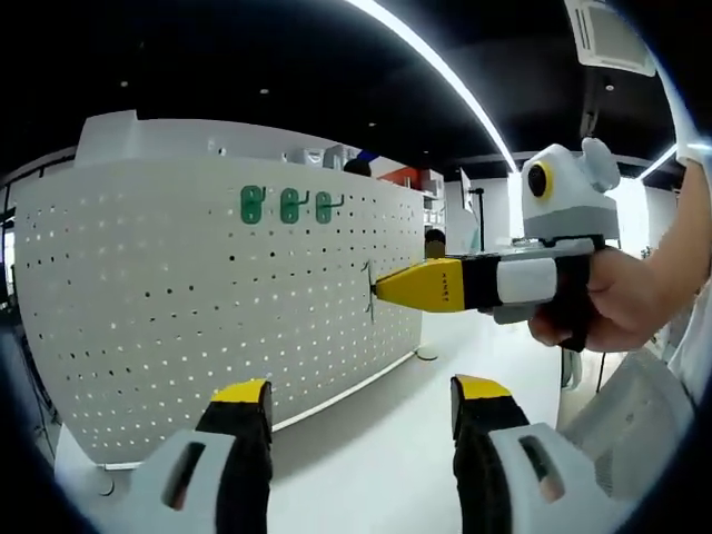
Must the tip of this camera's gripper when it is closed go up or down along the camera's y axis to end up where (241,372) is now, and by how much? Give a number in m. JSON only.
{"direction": "down", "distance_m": 0.073}

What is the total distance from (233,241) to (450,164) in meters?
5.489

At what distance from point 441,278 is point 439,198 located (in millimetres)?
4812

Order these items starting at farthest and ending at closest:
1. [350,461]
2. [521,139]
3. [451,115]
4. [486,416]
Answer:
[521,139], [451,115], [350,461], [486,416]

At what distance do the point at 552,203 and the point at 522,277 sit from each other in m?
0.068

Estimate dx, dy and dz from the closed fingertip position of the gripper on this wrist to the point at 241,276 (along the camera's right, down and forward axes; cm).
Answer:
(-13.0, -4.5, 11.9)

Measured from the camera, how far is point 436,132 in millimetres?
3355

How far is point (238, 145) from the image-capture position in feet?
7.330

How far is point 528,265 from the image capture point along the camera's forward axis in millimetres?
90

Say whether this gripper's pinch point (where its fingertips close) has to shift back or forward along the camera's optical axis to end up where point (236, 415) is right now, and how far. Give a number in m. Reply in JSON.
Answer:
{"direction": "back", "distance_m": 0.057}

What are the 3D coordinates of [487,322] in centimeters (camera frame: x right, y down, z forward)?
(42.6, 16.6, 68.6)

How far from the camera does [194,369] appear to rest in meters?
0.202

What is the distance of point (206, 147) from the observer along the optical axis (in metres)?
1.967

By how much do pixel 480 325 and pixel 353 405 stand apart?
507mm

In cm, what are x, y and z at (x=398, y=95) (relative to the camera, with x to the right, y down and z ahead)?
(50.1, -223.8, 233.8)

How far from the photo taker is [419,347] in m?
0.553

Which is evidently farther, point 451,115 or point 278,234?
point 451,115

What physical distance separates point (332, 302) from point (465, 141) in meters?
4.619

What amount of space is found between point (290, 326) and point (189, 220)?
182mm

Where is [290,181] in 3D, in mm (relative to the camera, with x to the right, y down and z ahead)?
(-86, -113, 271)

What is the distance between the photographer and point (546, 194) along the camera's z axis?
0.112m

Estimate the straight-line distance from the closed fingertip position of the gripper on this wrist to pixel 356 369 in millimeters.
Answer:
297

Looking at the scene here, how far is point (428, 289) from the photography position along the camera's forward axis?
0.114 meters

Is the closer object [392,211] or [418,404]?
[418,404]

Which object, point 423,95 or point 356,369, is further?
point 423,95

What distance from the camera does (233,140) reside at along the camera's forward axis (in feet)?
7.139

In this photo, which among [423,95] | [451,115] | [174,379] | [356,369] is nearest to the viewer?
[174,379]
